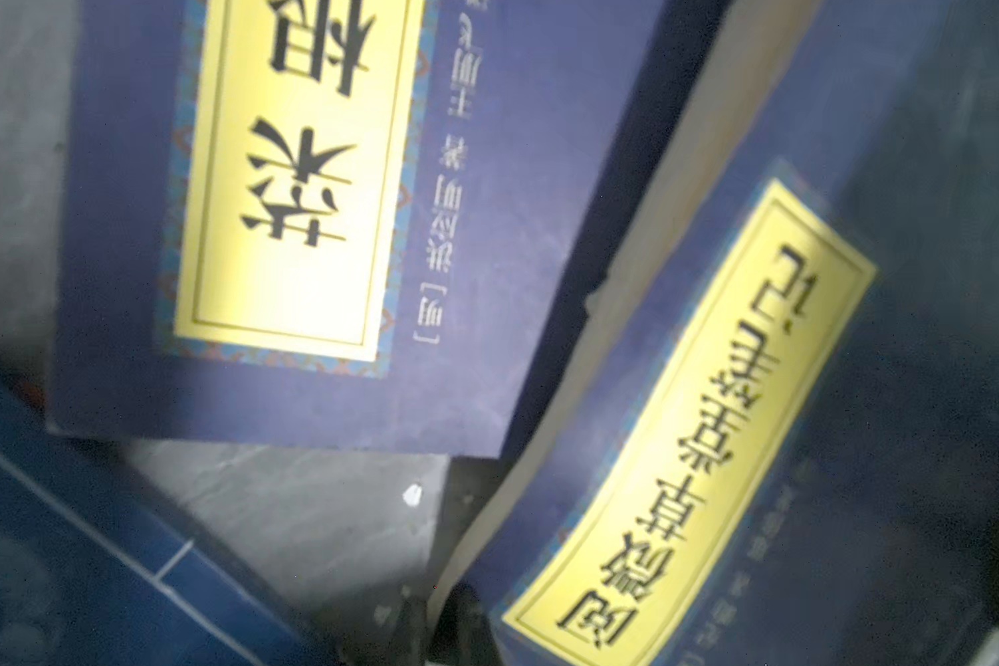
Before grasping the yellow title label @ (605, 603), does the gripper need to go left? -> Nope
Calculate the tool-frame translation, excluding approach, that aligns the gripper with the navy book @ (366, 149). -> 0.011 metres to the left, 0.085 metres up
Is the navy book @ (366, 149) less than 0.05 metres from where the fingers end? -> Nope
